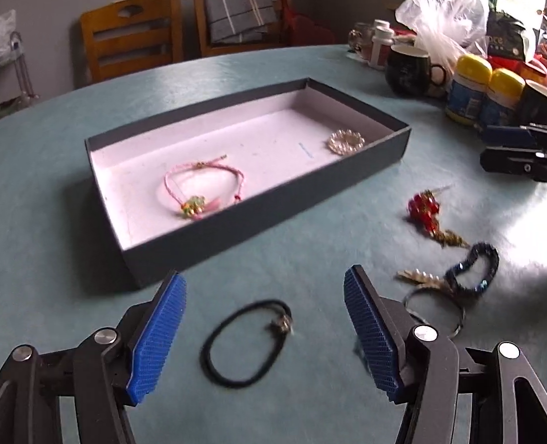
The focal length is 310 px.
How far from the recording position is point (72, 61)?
3.119ft

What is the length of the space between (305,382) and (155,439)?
0.088m

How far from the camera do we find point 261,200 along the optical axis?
20.8 centimetres

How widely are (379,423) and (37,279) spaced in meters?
0.253

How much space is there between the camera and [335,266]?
214 mm

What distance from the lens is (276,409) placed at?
0.467 ft

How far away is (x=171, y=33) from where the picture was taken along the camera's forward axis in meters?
1.017

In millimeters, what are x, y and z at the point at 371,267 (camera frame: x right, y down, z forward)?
(71, 33, 213)

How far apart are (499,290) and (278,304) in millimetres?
176

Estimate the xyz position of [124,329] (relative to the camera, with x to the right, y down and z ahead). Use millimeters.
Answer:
(-43, 32, 79)

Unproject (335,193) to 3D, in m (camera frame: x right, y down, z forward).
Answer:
(0.055, -0.025, 0.269)

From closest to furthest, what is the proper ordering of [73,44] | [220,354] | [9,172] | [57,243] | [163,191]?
[220,354], [57,243], [163,191], [9,172], [73,44]

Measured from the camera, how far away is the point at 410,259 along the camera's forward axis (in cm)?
21.8

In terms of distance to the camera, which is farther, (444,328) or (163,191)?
(163,191)

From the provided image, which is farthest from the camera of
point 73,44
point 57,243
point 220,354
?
point 73,44

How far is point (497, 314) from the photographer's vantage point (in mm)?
178

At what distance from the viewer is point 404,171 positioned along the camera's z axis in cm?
30.2

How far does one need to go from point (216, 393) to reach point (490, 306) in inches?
7.79

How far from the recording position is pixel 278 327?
0.586 ft

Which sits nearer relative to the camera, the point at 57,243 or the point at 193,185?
the point at 57,243

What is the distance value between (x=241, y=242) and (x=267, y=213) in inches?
1.16

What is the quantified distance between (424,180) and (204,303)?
24.7cm
